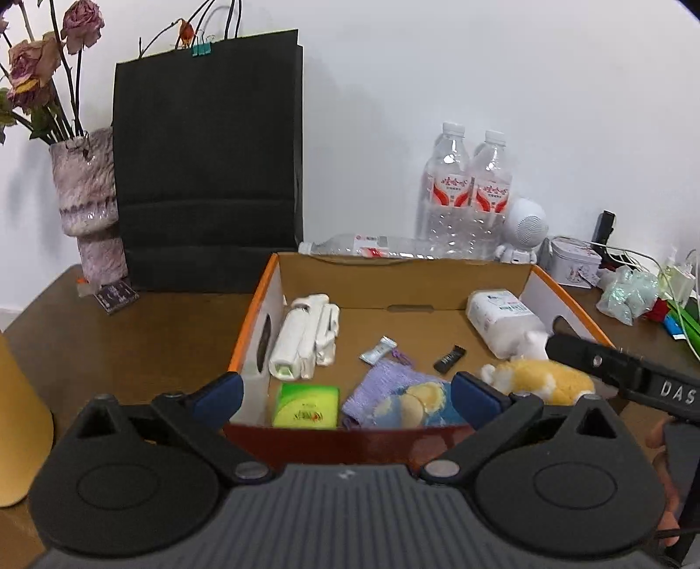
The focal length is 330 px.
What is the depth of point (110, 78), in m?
0.337
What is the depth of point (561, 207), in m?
0.493
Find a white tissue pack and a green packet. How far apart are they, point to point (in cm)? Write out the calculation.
White tissue pack: at (503, 320), depth ≈ 31.6 cm
Green packet: at (306, 405), depth ≈ 24.0 cm
Offset across the image ≈ 20.3 cm
Depth offset = 31.6 − 24.0 = 7.6 cm
Total distance = √(offset across the image² + depth offset²) = √(20.3² + 7.6²) = 21.7 cm
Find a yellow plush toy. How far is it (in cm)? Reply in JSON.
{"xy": [543, 381], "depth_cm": 21.1}
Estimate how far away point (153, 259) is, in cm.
38.6
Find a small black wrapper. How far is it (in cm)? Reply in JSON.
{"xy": [449, 359], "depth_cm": 31.6}
